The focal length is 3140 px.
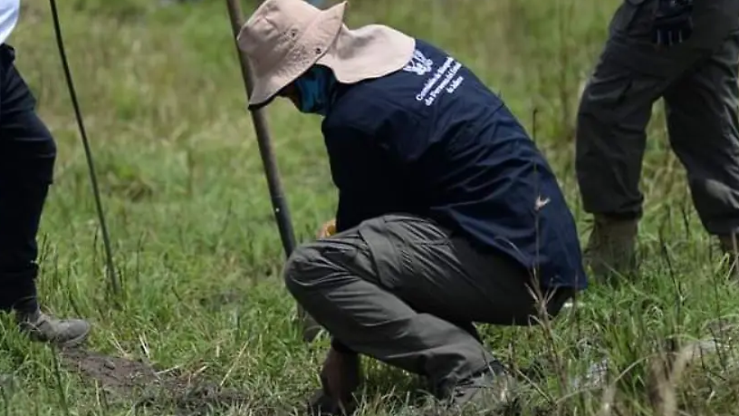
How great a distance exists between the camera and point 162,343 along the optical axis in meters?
9.01

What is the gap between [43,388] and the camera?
25.9 feet

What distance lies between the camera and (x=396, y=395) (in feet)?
26.7

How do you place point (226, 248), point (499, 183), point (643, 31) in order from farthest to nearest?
point (226, 248)
point (643, 31)
point (499, 183)

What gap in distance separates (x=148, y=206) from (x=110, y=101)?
2916mm

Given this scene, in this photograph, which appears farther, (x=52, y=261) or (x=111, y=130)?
(x=111, y=130)

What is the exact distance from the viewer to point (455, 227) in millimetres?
7781

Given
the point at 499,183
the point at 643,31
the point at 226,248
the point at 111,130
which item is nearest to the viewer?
the point at 499,183

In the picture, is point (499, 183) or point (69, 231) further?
point (69, 231)

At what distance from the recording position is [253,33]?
7.84 metres

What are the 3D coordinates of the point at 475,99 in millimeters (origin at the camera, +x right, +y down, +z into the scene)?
(269, -275, 7935)

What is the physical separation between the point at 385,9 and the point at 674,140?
9.34 meters

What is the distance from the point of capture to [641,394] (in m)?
7.17

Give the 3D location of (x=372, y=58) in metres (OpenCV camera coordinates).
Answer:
(0.01, -0.37, 7.86)

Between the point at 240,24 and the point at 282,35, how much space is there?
51.0 inches

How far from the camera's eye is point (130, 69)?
1673cm

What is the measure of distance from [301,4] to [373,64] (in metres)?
0.26

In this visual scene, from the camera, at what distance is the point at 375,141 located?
759cm

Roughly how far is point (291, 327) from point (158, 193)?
4088mm

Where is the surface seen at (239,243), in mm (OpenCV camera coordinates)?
(-478, 130, 11528)

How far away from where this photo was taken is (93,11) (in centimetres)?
1936

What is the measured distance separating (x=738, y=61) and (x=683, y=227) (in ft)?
4.69

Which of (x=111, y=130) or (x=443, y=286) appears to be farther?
(x=111, y=130)
